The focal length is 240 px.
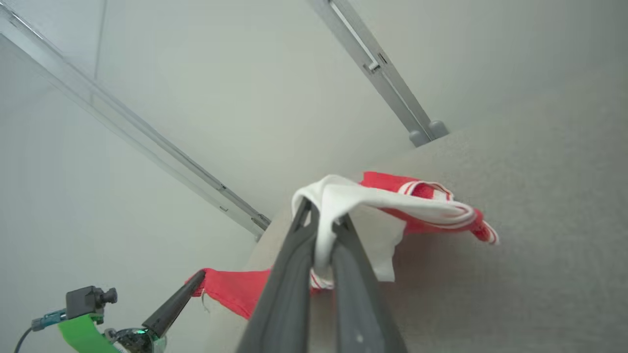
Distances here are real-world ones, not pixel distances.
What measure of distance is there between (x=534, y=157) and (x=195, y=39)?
940 mm

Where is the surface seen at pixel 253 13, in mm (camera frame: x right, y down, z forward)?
(-169, -467, 680)

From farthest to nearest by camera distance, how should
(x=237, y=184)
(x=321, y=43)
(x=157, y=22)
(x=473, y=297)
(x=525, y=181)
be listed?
(x=237, y=184) > (x=157, y=22) > (x=321, y=43) > (x=525, y=181) > (x=473, y=297)

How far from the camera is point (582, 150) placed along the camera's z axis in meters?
0.243

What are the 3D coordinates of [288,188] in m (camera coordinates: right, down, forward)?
(-0.120, 0.051, 1.183)

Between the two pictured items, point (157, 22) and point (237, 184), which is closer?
point (157, 22)

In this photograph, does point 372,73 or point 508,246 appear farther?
point 372,73

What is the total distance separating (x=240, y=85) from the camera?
87.3 cm

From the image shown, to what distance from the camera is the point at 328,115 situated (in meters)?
0.838

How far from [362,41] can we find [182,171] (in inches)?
43.16

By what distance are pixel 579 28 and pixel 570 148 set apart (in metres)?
0.451

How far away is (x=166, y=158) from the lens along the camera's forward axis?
1262mm

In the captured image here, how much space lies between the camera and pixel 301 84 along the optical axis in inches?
31.05

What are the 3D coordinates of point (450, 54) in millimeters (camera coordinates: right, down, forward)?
(342, -309, 596)

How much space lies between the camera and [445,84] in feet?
2.123

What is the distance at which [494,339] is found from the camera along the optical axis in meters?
0.192

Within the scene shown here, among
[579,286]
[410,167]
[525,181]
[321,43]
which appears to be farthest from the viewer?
[321,43]

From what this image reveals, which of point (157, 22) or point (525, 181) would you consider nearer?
point (525, 181)

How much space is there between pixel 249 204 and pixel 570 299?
135.2 cm

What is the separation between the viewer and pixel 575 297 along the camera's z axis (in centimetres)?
17.3

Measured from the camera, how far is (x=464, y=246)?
26.2 centimetres

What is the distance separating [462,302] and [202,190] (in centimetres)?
132.6

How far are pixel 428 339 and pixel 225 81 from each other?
0.926m
